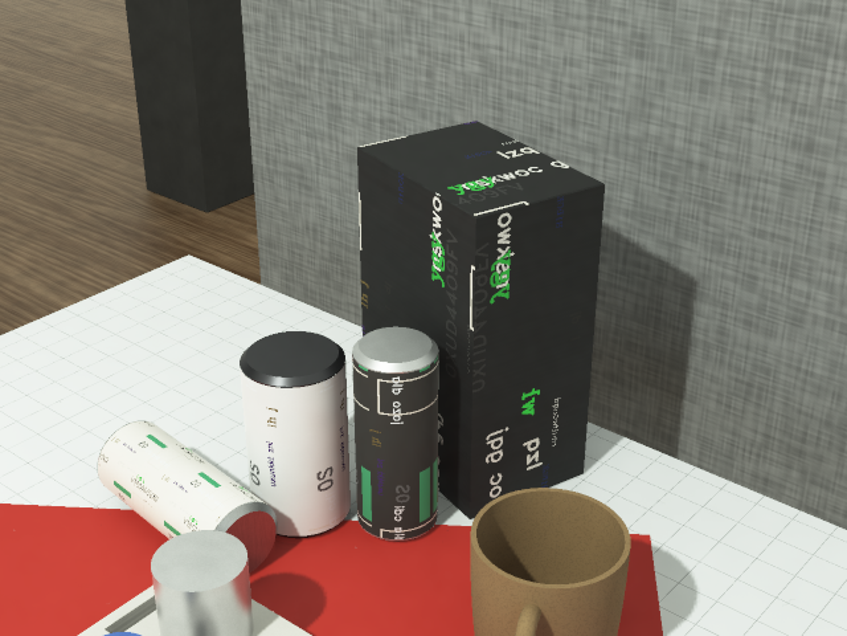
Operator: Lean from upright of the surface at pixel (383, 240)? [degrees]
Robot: 0°
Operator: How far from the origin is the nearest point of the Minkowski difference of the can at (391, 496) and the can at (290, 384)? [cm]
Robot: 0.6 cm
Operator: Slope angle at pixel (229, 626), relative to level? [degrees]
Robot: 90°
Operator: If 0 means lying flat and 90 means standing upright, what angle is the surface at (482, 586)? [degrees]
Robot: 88°
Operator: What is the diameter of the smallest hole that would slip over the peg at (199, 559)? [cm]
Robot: 5.2 cm
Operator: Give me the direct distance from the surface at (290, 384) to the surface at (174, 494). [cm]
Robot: 10.5 cm
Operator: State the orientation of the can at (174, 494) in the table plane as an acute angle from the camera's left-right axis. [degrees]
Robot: 46°
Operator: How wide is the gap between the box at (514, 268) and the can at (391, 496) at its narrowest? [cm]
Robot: 1.4 cm
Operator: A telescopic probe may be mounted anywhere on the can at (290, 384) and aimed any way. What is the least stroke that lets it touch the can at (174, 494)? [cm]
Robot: 0.7 cm
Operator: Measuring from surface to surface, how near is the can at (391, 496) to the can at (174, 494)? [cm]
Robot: 5.7 cm
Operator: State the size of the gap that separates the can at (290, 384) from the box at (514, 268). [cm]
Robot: 5.7 cm
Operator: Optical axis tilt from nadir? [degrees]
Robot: 62°
